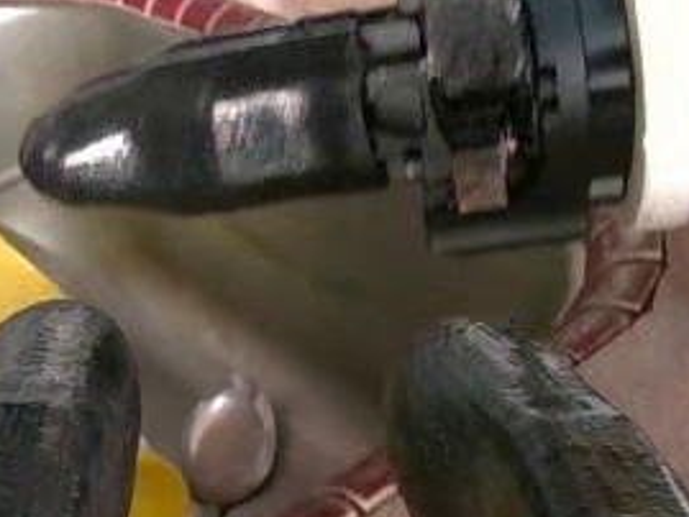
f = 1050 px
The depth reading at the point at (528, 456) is 77 mm.
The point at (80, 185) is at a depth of 187 mm.
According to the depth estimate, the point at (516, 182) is 175 mm from the camera.
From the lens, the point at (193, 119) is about 176 mm away.
